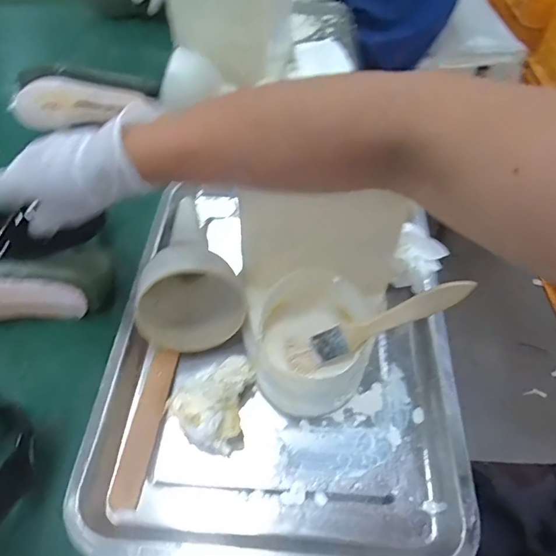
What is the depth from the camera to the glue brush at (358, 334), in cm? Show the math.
Opposite edges: (287, 360), (475, 287)
Physical span across the view ~ 15.3 cm
Span in the image = sqrt((475 - 287)**2 + (360 - 287)**2) = 202 px
Focal length ~ 460 px
Depth = focal length * physical span / span in the image = 460 * 15.3 / 202 = 34.8 cm
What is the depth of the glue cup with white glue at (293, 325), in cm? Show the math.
Opposite edges: (314, 268), (314, 417)
Physical span across the view ~ 12.5 cm
Span in the image = 417 - 268 = 149 px
Depth = focal length * physical span / span in the image = 460 * 12.5 / 149 = 38.6 cm
